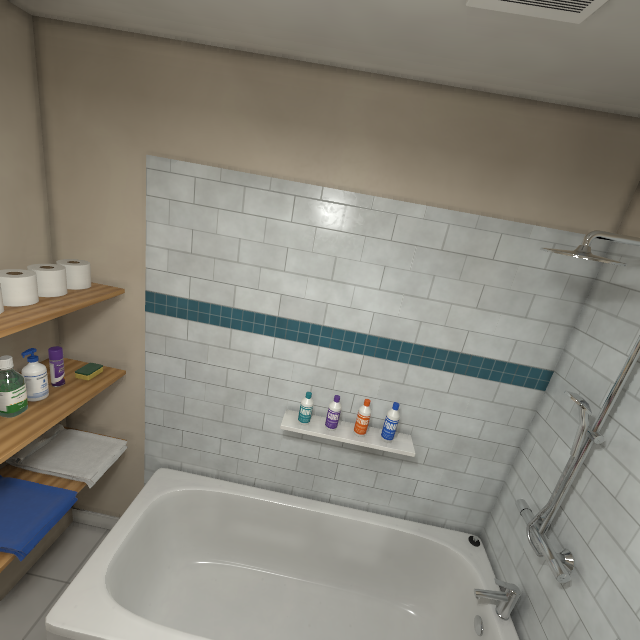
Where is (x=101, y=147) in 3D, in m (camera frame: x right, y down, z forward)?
(-0.860, -0.679, 1.329)

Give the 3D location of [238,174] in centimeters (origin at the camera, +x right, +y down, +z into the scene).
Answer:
(-31.4, -56.1, 130.4)

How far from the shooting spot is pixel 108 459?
5.126ft

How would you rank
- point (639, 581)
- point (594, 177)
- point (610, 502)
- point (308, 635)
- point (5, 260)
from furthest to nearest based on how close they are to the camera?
point (308, 635) → point (5, 260) → point (594, 177) → point (610, 502) → point (639, 581)

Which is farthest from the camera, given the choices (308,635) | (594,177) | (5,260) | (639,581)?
(308,635)

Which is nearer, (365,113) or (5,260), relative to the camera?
(365,113)

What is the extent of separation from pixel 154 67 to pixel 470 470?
7.017 ft

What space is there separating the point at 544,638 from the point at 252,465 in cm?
132.0

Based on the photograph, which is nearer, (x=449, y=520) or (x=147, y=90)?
(x=147, y=90)

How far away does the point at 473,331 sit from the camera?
1.406 m

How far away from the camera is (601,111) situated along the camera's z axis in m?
1.138

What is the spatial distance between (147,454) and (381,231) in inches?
63.95

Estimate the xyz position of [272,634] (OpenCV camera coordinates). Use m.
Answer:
(-0.216, 1.432, 1.538)

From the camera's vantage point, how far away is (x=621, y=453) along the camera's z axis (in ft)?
3.432

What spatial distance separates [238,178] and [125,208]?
1.649 ft

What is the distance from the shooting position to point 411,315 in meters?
1.410

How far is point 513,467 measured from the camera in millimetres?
1571

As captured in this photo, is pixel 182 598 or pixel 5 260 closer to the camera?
pixel 5 260

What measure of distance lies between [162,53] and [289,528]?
213.2cm

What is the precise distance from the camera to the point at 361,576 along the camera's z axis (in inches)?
69.31

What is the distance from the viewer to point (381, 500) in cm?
172.4

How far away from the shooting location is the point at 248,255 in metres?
1.398

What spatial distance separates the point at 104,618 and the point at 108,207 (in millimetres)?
1509
